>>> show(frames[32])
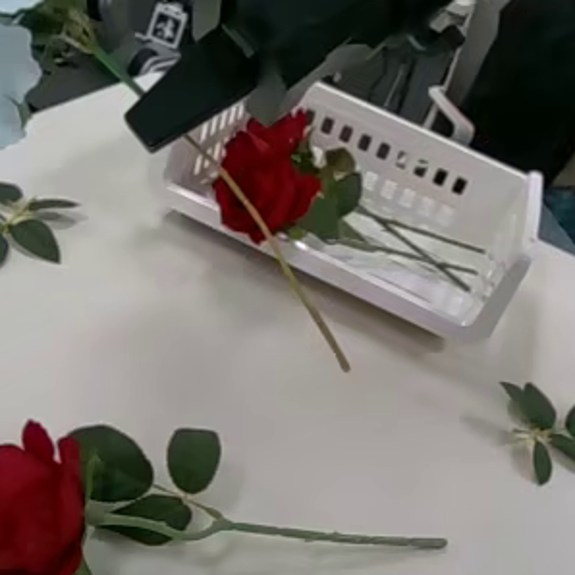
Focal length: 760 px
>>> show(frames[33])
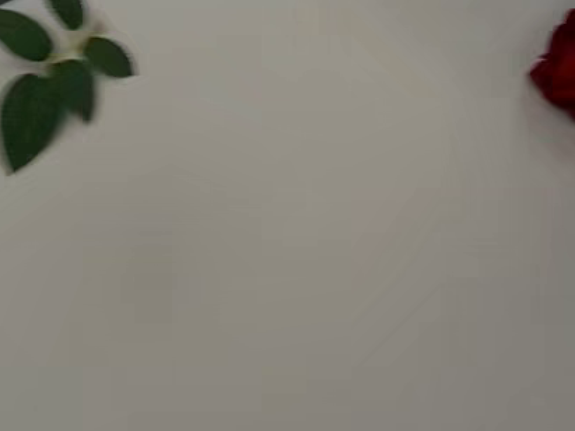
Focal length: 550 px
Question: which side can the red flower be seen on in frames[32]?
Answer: Left.

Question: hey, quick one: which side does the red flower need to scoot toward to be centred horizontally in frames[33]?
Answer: Left.

